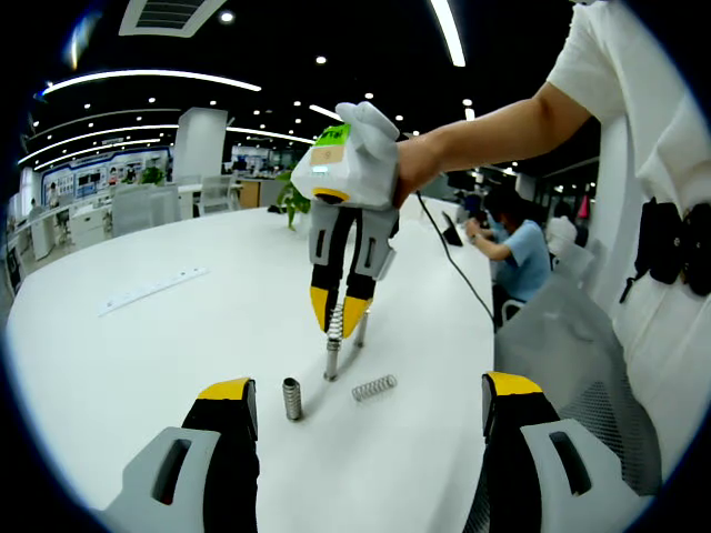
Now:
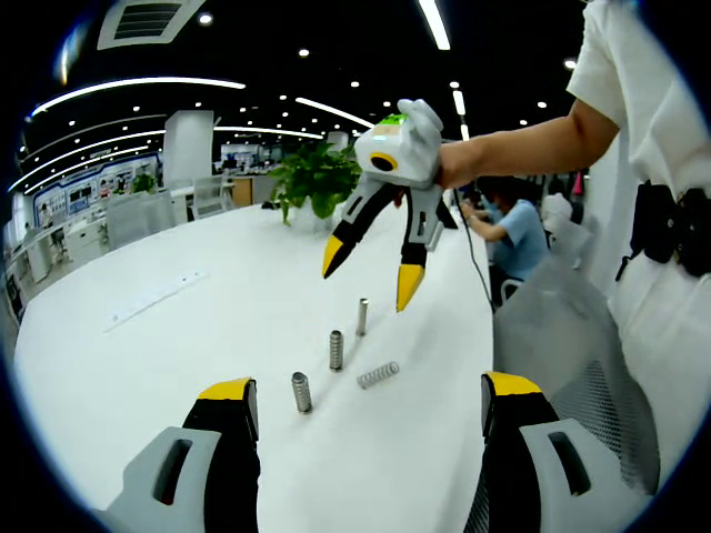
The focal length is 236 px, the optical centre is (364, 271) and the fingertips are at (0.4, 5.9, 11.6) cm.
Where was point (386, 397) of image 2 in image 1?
[382, 410]
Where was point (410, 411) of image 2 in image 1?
[405, 426]
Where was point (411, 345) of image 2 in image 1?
[410, 358]
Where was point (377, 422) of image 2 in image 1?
[370, 435]
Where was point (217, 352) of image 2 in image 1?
[211, 349]
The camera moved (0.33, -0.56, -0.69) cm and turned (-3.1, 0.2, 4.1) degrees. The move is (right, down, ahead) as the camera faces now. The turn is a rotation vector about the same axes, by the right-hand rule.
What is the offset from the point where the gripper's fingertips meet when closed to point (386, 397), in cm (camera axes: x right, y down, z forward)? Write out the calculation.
In image 1: (382, 410)
Lens distortion: too large to triangulate
Depth by eye ≈ 24.0 cm
Right of the camera ≈ 2.5 cm
Down from the camera ≈ 14.3 cm
From the fingertips = (right, down, depth) - fingertips = (2.5, 14.3, 24.0) - (0.4, 5.9, 11.6) = (2.1, 8.4, 12.4) cm
Between the fingers? no
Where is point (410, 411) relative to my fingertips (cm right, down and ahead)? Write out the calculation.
In image 1: (405, 426)
Lens distortion: too large to triangulate
Depth by eye ≈ 22.2 cm
Right of the camera ≈ 5.1 cm
Down from the camera ≈ 15.4 cm
From the fingertips = (right, down, depth) - fingertips = (5.1, 15.4, 22.2) - (0.4, 5.9, 11.6) = (4.7, 9.5, 10.6) cm
Between the fingers? no
